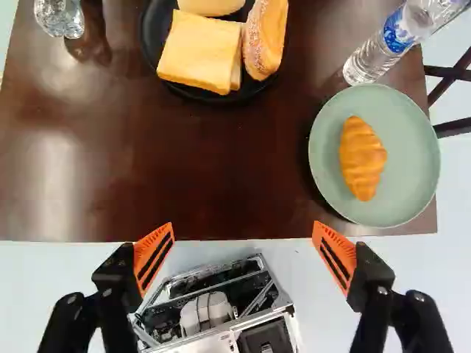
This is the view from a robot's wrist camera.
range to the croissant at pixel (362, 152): 0.28 metres
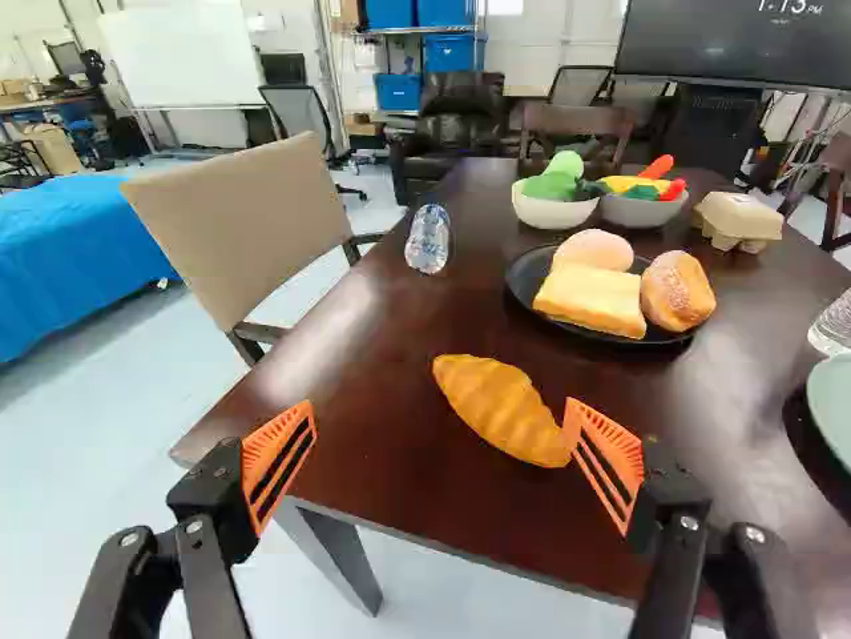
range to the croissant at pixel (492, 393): 0.25 metres
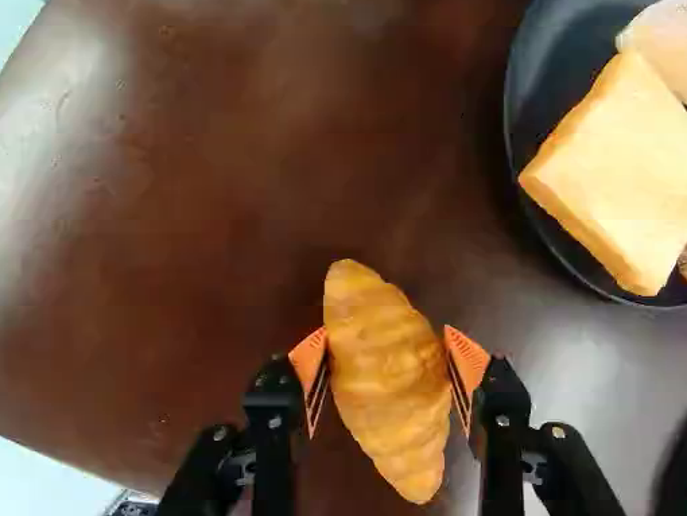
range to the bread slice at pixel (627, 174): 0.19 metres
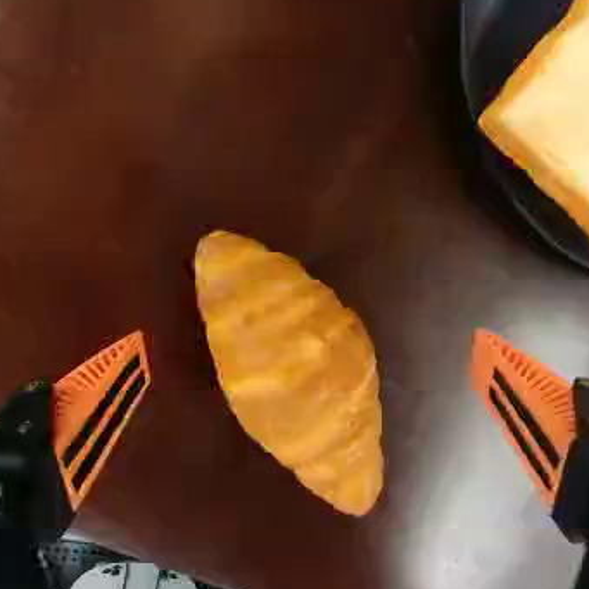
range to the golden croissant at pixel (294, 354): 0.16 metres
